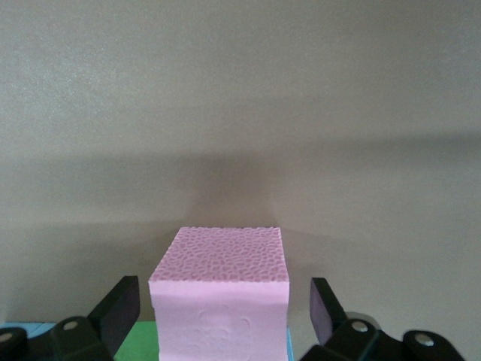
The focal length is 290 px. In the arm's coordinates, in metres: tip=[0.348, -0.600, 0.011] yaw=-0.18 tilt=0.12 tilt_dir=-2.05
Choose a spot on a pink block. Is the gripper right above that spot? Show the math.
Pink block: at (219, 301)
Going straight down, the gripper lands at: (224, 293)
Gap right in the image ≈ 0.003 m
Gap up in the image ≈ 0.022 m (measured parallel to the ground, though from here the point appears below the landing spot)
Image right, in the arm's axes = (cos(yaw), sin(yaw)) = (cos(-0.18), sin(-0.18)) = (0.984, -0.179)
Image up, in the arm's axes = (-sin(yaw), cos(yaw)) = (0.179, 0.984)
Move = gap right · image right + gap up · image up = 0.003 · (0.984, -0.179) + 0.022 · (0.179, 0.984) = (0.007, 0.021) m
Target = tip + move = (0.348, -0.600) + (0.007, 0.021) = (0.355, -0.579) m
Distance to move = √(0.007² + 0.021²) = 0.022 m
Lined up (within 0.02 m)? 0.022 ≥ 0.02, so no
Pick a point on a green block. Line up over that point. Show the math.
Green block: at (142, 342)
Going straight down, the gripper lands at: (224, 293)
Gap right in the image ≈ -0.051 m
Gap up in the image ≈ -0.035 m
Image right, in the arm's axes = (cos(yaw), sin(yaw)) = (cos(-0.18), sin(-0.18)) = (0.984, -0.179)
Image up, in the arm's axes = (-sin(yaw), cos(yaw)) = (0.179, 0.984)
Move = gap right · image right + gap up · image up = -0.051 · (0.984, -0.179) + (-0.035) · (0.179, 0.984) = (-0.056, -0.025) m
Target = tip + move = (0.348, -0.600) + (-0.056, -0.025) = (0.292, -0.625) m
Distance to move = √((-0.056)² + (-0.025)²) = 0.061 m
Lined up before moving (within 0.02 m)? 0.061 ≥ 0.02, so no
